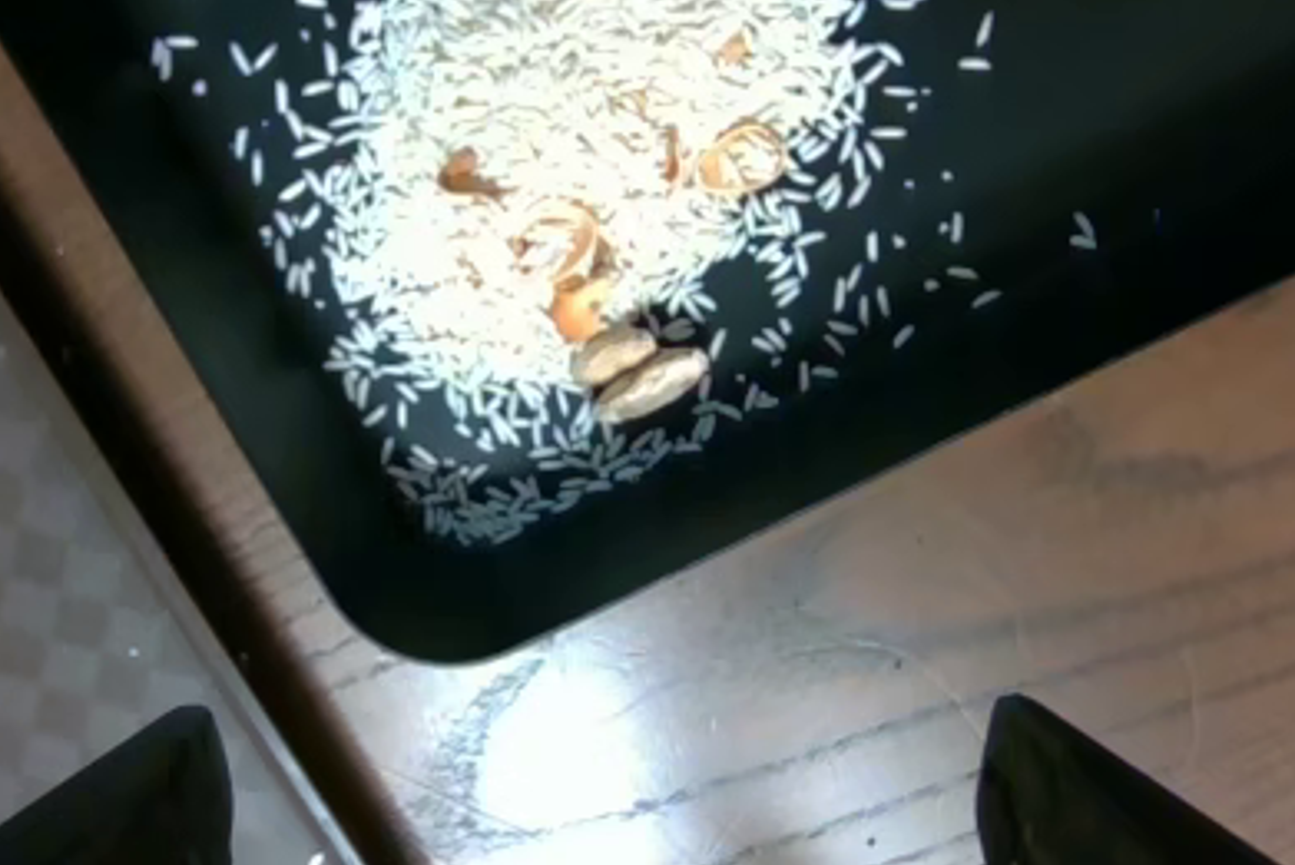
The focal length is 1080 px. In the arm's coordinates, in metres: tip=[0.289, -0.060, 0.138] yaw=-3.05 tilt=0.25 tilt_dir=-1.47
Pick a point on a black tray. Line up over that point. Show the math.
Black tray: pixel (1266, 81)
Spot straight below the gripper: (587, 442)
Offset right in the picture ≈ 0.141 m
Offset up in the picture ≈ 0.078 m
Picture right, in the arm's axes = (cos(yaw), sin(yaw)) = (cos(-3.05), sin(-3.05)) = (-0.996, -0.091)
Picture up, in the arm's axes = (-sin(yaw), cos(yaw)) = (0.091, -0.996)
Move = offset right × picture right + offset up × picture up = 0.141 × (-0.996, -0.091) + 0.078 × (0.091, -0.996) = (-0.133, -0.091) m
Goal = tip + move = (0.289, -0.060) + (-0.133, -0.091) = (0.156, -0.151) m
Distance to move = √((-0.133)² + (-0.091)²) = 0.161 m
Lined up already (within 0.02 m)? 0.161 ≥ 0.02, so no
